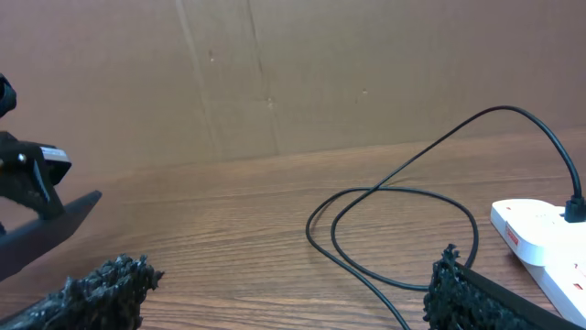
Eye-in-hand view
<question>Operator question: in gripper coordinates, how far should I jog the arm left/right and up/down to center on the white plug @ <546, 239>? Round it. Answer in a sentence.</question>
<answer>The in-plane displacement from the gripper axis to the white plug @ <546, 239> amounts to 22 cm to the right and 9 cm down.</answer>
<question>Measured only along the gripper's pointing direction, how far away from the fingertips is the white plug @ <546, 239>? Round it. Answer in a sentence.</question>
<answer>To be level with the white plug @ <546, 239>, the gripper must still advance 13 cm.</answer>
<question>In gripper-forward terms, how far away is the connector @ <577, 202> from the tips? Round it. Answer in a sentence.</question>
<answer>The along-axis distance from the fingertips to the connector @ <577, 202> works out to 14 cm.</answer>
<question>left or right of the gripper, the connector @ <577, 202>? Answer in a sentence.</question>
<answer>To bring the tool in line with the connector @ <577, 202>, nudge it right.</answer>
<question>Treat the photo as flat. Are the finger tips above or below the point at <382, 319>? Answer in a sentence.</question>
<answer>In the photo, the finger tips are above the point at <382, 319>.</answer>
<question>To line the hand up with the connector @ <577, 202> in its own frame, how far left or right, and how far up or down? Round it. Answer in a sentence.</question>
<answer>The in-plane displacement from the gripper axis to the connector @ <577, 202> amounts to 24 cm to the right and 6 cm down.</answer>
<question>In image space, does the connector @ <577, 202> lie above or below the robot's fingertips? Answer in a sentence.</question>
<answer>In the photo, the connector @ <577, 202> is above the robot's fingertips.</answer>
